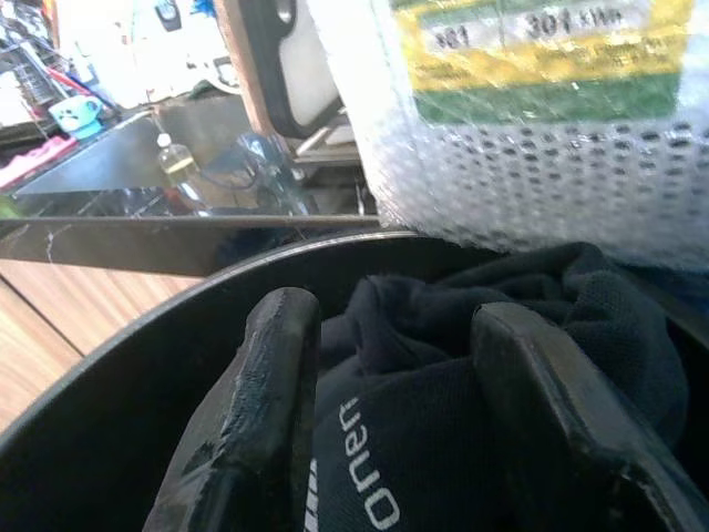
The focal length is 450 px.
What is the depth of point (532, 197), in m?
0.182
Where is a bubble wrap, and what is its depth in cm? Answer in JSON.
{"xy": [521, 185], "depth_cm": 18.0}
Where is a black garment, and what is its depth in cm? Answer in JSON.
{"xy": [407, 460], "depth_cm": 10.2}
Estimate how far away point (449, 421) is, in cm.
9.9
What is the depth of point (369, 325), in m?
0.147
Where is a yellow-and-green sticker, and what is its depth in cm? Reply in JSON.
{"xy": [493, 61], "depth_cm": 14.8}
